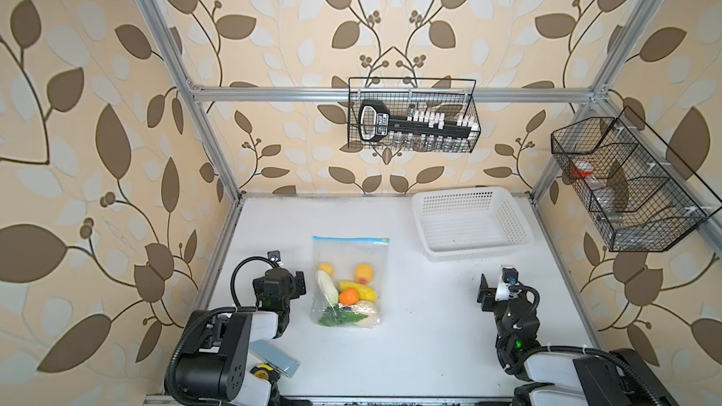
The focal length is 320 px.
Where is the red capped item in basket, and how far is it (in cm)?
(585, 169), 82.0 cm
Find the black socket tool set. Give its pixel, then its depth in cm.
(376, 122), 85.6 cm
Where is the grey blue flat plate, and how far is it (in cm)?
(268, 353), 85.4 cm
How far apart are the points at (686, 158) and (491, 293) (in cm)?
49.2
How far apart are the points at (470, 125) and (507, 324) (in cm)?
50.7
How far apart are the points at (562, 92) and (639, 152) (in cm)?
28.6
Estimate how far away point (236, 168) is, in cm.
117.8
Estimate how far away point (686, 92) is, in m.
0.687
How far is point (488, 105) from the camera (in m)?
0.979
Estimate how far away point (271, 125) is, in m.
1.029
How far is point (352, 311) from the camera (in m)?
0.847
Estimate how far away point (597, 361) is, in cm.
47.2
